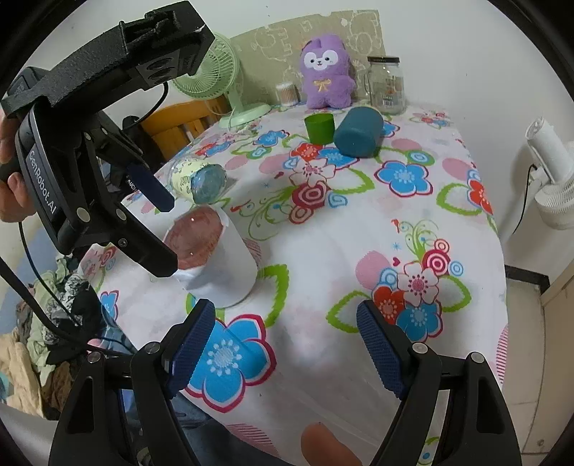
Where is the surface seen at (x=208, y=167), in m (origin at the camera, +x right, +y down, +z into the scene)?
(-0.107, -0.107, 0.282)

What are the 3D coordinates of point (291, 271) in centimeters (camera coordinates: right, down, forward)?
(0.6, 2.5, 20.3)

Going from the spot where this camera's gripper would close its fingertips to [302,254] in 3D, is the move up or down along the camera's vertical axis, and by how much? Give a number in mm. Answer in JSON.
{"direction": "up", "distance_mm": 27}

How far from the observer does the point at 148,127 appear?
86.1cm

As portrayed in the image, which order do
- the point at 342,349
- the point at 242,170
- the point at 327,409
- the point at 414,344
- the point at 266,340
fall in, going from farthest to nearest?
the point at 242,170 → the point at 266,340 → the point at 342,349 → the point at 327,409 → the point at 414,344

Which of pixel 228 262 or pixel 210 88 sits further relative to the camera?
pixel 210 88

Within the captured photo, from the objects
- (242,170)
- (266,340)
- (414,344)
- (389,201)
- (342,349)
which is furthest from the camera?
(242,170)

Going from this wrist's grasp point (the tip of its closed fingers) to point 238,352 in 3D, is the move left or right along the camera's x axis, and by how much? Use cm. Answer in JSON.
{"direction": "left", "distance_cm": 4.0}

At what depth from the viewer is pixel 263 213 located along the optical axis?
26.7 cm

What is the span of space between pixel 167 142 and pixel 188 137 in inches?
5.52

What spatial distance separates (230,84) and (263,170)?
344mm

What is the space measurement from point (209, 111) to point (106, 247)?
0.62m

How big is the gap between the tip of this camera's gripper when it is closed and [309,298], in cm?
5.6

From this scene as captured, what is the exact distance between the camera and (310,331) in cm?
16.3

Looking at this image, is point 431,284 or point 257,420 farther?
point 431,284

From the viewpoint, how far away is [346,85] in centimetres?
42.2

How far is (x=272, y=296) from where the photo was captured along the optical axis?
0.19 meters

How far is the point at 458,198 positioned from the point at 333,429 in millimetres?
272

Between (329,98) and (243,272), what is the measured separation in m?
0.49

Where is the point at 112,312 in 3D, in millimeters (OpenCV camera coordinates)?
(-240, 95, 227)

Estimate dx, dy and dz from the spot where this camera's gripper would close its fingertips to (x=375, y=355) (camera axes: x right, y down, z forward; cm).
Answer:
(3.9, 1.4, -4.4)

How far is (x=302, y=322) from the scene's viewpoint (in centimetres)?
17.0

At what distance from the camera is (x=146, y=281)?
0.809 feet

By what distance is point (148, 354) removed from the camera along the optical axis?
6.5 centimetres

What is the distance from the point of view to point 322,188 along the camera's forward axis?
0.887 feet

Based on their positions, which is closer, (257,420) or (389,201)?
(257,420)

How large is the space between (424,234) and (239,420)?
0.23 m
